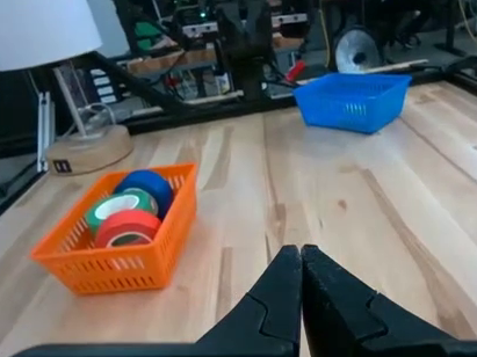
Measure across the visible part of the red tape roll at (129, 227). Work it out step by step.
Physical size ~ 4.9 cm
Edges: (97, 230), (159, 225)
Size in the image = sqrt((159 - 97)**2 + (230 - 225)**2) = 62 px
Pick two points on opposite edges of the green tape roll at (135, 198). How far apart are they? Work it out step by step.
Physical size ~ 6.3 cm
Edges: (86, 219), (153, 198)
Size in the image = sqrt((153 - 86)**2 + (219 - 198)**2) = 70 px
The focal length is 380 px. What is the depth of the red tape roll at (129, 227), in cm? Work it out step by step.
Distance = focal length * physical size / size in the image = 380 * 4.9 / 62 = 30.0 cm
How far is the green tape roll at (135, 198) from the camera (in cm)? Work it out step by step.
Distance = focal length * physical size / size in the image = 380 * 6.3 / 70 = 34.2 cm
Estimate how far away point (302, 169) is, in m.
0.484
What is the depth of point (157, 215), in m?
0.390
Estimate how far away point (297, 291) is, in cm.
7.7
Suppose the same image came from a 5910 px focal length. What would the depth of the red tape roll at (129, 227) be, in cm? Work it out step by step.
Distance = focal length * physical size / size in the image = 5910 * 4.9 / 62 = 467.1 cm
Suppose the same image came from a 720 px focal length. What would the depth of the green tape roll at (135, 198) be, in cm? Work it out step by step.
Distance = focal length * physical size / size in the image = 720 * 6.3 / 70 = 64.8 cm
